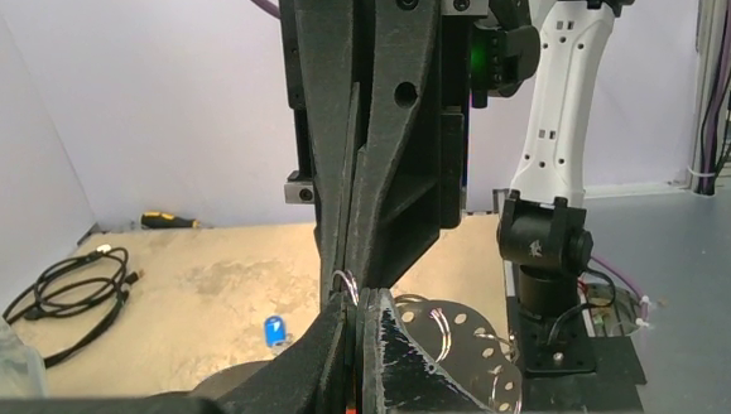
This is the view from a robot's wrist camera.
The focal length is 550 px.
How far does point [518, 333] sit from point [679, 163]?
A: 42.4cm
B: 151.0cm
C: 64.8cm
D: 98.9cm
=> A
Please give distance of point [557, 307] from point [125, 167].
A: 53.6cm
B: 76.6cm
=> B
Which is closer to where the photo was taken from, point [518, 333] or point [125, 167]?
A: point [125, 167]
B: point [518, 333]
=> B
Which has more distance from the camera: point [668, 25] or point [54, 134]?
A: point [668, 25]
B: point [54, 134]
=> B
